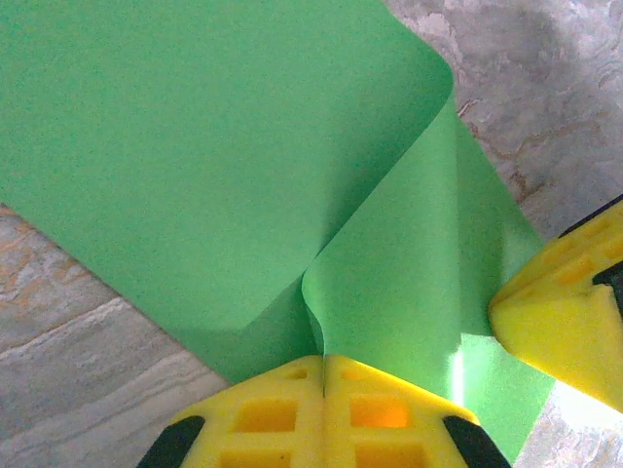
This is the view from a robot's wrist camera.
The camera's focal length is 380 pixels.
**Question:** Should the TCP slide left or right to align with the green sheet at pixel 193,145?
**Answer:** To grasp the green sheet at pixel 193,145, the jaws have to slide left.

**Question:** How much further along its pointing direction must the tool tip go to reach the level of the green sheet at pixel 193,145?
**Answer:** Only counting the approach direction, the green sheet at pixel 193,145 is forward of the fingertip plane by 0.6 inches.

**Question:** wrist view, fingers at the green sheet at pixel 193,145, up or down?
**Answer:** To be aimed dead at the green sheet at pixel 193,145, I should move in my camera view up.

